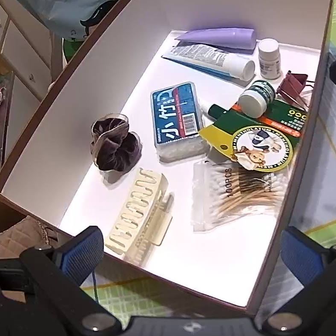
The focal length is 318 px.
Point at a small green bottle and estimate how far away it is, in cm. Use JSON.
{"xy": [257, 95], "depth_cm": 33.0}
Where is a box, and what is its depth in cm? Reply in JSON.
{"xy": [321, 60], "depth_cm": 24.3}
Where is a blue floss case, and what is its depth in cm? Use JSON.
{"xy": [177, 123], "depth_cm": 34.6}
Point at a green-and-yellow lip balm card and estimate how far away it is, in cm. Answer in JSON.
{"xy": [257, 142], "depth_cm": 32.5}
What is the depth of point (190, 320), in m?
0.06
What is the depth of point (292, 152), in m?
0.31
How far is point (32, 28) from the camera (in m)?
1.29
